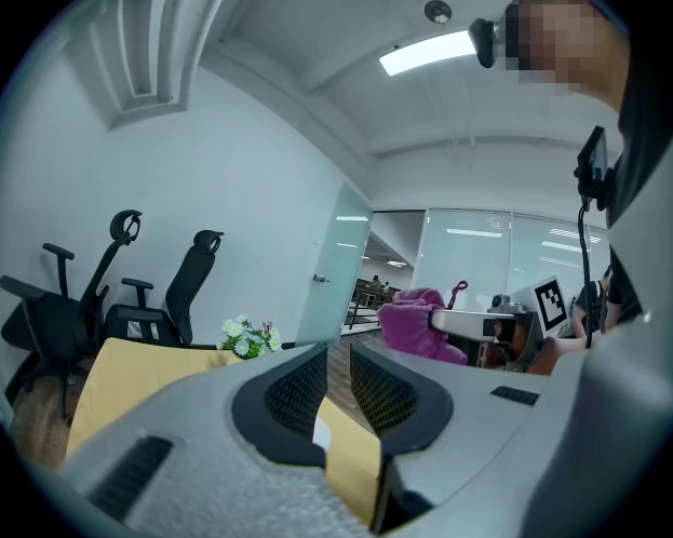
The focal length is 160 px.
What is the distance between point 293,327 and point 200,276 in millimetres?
1324

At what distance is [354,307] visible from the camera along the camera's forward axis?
3.25 m

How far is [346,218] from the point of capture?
225.3 centimetres

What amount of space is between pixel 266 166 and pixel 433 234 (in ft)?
7.09

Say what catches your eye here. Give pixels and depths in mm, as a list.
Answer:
- cloth (408,321): 164 mm

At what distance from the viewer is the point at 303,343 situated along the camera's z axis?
2.04m

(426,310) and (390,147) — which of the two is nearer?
(426,310)

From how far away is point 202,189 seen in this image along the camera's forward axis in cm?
103.4

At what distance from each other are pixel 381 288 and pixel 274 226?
2.73 metres

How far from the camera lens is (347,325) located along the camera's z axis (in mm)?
3325

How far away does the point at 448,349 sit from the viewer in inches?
5.68

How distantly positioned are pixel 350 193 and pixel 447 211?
139.9 cm

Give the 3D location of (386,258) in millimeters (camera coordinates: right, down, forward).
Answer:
(1131, -232, 3616)

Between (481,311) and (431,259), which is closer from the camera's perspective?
(481,311)

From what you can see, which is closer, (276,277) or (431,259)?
(276,277)

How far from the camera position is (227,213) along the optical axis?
48.09 inches

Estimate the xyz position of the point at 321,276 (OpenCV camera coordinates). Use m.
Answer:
(-0.194, 0.090, 2.078)

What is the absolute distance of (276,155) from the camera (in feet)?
4.62
